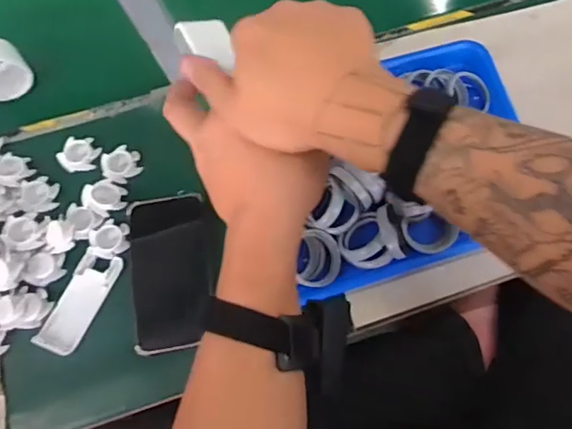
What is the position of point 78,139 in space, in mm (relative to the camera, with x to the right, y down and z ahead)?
(-231, -86, 651)

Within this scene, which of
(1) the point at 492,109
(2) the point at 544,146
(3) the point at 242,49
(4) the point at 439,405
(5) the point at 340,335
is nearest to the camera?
(2) the point at 544,146

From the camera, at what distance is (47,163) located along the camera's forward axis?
0.650 m

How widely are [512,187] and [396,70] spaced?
0.376 metres

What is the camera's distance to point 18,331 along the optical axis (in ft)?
1.979

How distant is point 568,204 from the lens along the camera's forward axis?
0.771ft

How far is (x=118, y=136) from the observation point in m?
0.653

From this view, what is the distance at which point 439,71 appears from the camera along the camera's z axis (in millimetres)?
595

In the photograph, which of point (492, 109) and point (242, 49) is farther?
point (492, 109)

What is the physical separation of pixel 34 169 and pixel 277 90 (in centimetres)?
42.5

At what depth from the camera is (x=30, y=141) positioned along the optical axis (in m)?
0.664

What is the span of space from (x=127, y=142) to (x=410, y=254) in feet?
1.166

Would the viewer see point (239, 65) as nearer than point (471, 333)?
Yes

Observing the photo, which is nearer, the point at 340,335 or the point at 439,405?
the point at 340,335

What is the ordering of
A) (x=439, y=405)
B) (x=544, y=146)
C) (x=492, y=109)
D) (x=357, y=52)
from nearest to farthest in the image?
1. (x=544, y=146)
2. (x=357, y=52)
3. (x=492, y=109)
4. (x=439, y=405)

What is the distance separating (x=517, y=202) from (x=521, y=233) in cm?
1.8

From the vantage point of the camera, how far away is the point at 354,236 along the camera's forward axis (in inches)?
21.85

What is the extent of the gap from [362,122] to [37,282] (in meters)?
0.449

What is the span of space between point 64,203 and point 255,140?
370mm

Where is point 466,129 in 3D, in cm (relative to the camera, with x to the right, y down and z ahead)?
(10.0, -4.7, 26.8)

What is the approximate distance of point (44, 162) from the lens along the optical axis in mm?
650

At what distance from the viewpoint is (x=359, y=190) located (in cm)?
54.1

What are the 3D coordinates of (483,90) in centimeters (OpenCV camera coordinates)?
(24.4, -15.4, 59.3)
